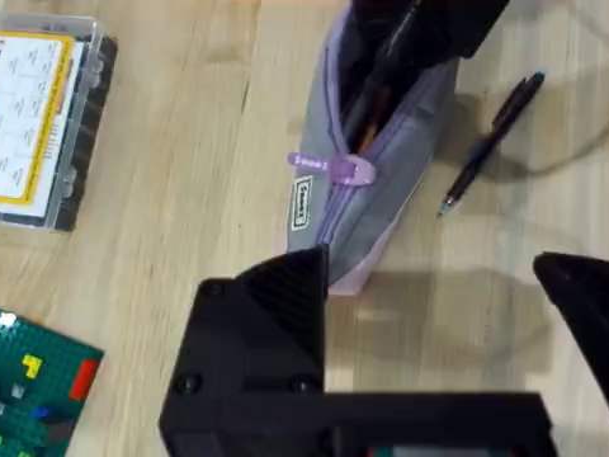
Q1. hey which is further back, the point at x=176, y=189 or the point at x=330, y=189
A1. the point at x=176, y=189

Q2. distance from camera to the point at x=34, y=380?
A2. approximately 40.9 cm

Q3. What distance is the point at x=198, y=113 from the camera at?
A3. approximately 43.3 cm

Q4. The point at x=80, y=414: more than 100 cm from the lens or not?
A4. no

